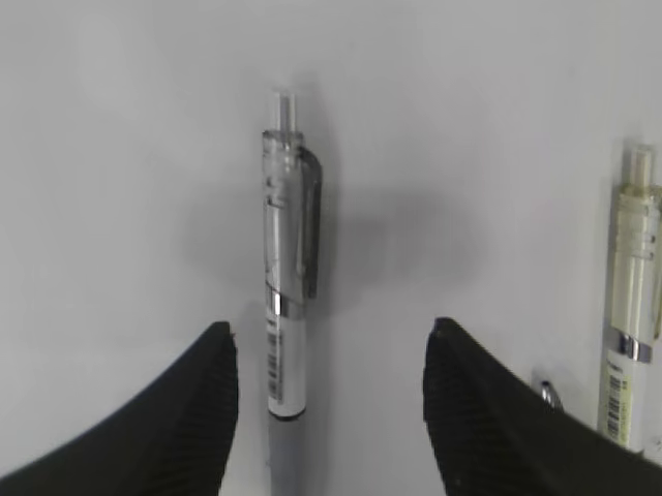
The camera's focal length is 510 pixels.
How far is the grey-grip pen @ <286, 300> from the end of the gripper fingers (centimetres)? Approximately 2.6 centimetres
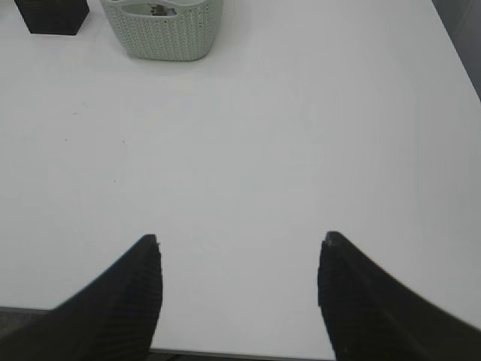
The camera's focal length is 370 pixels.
How far is the basket @ <166, 34> from the end of the gripper fingers (centimetres)? Approximately 41.8 centimetres
